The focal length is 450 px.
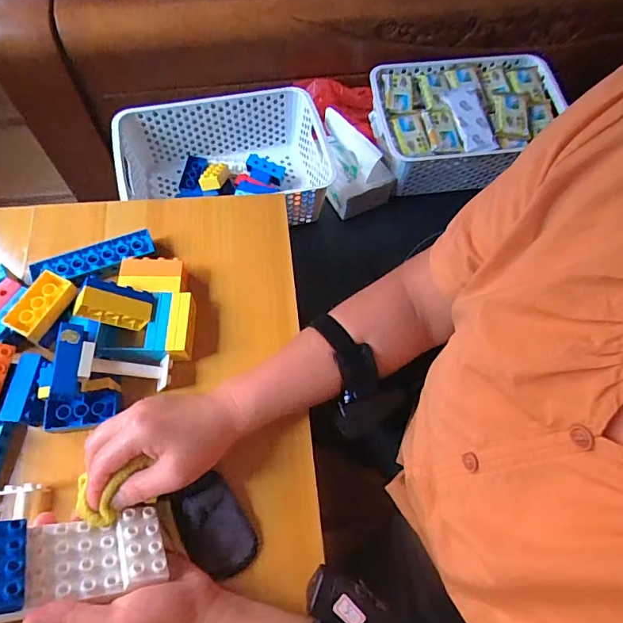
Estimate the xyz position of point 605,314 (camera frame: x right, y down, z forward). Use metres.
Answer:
(0.154, 0.001, 0.237)

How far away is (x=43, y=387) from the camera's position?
42.4 cm

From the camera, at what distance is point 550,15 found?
2.662ft

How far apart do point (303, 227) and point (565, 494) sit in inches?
23.75

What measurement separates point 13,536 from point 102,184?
2.525ft

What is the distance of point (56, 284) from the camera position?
1.481ft

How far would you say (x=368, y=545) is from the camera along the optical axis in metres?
0.54

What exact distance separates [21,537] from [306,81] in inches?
31.45

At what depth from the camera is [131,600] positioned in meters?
0.32

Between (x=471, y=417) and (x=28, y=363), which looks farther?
(x=28, y=363)

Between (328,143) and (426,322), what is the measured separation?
44.9 centimetres

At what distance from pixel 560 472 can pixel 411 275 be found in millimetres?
229

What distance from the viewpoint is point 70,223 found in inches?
22.13

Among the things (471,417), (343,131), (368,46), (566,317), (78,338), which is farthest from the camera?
(368,46)

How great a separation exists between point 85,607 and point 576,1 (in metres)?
1.09

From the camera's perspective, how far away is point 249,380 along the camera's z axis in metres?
0.41

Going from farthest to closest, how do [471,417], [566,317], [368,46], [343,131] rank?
[368,46], [343,131], [471,417], [566,317]

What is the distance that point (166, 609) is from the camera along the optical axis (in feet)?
1.07

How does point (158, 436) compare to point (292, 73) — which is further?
point (292, 73)

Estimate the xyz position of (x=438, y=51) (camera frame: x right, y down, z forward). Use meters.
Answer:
(0.232, -0.474, 0.829)

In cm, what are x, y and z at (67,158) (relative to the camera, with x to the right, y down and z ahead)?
(-47.0, -29.5, 87.5)

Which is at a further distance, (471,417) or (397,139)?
(397,139)

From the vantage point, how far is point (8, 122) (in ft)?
4.45
